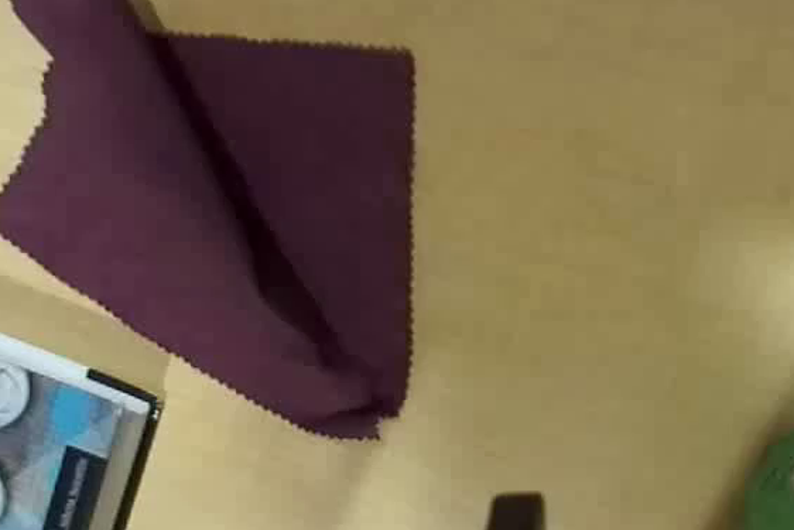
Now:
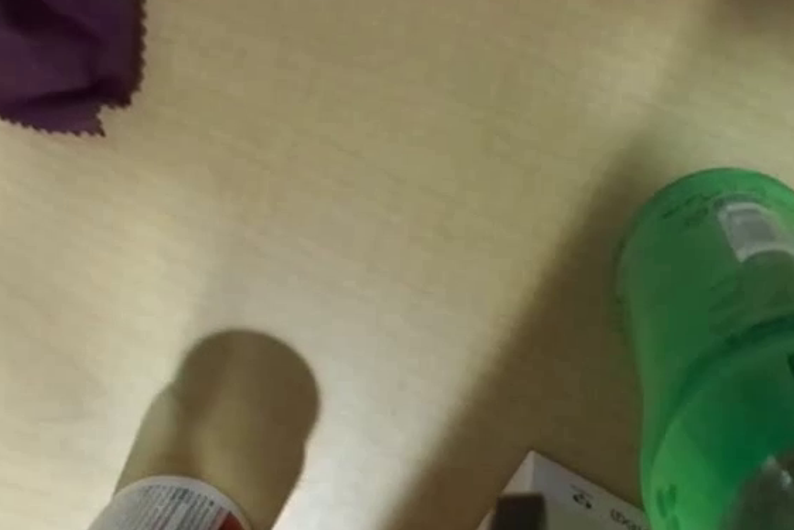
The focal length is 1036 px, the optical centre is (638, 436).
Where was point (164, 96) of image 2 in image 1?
[421, 408]
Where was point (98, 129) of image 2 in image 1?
[375, 434]
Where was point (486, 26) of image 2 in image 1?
[658, 345]
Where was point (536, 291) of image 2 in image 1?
out of view
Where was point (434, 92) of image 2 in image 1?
[619, 394]
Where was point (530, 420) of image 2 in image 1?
out of view
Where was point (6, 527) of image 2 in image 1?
out of view
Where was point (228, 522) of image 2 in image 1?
out of view
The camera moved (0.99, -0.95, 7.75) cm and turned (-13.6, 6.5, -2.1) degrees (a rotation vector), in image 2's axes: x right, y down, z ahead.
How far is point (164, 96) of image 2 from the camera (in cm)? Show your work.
Same point in image 1: (421, 408)
Lens distortion: small
Corrected for the turn = (421, 408) rotated by (13.6, -6.5, 2.1) degrees = (290, 139)
Parallax in x = 290 - 164 = 126 px
Pixels from centre = 290 - 638 = -348 px
Depth = (focal length * move right - pixels from centre * move ahead) / parallax = (1036 * 0.99 - (-348) * 7.75) / 126 = (1025.64 - (-2697)) / 126 = 3722.64 / 126 = 29.5 cm
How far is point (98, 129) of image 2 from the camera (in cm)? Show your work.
Same point in image 1: (375, 434)
Lens distortion: small
Corrected for the turn = (375, 434) rotated by (13.6, -6.5, 2.1) degrees = (240, 165)
Parallax in x = 240 - 98 = 142 px
Pixels from centre = 240 - 638 = -398 px
Depth = (focal length * move right - pixels from centre * move ahead) / parallax = (1036 * 0.99 - (-398) * 7.75) / 142 = (1025.64 - (-3084.5)) / 142 = 4110.14 / 142 = 28.9 cm
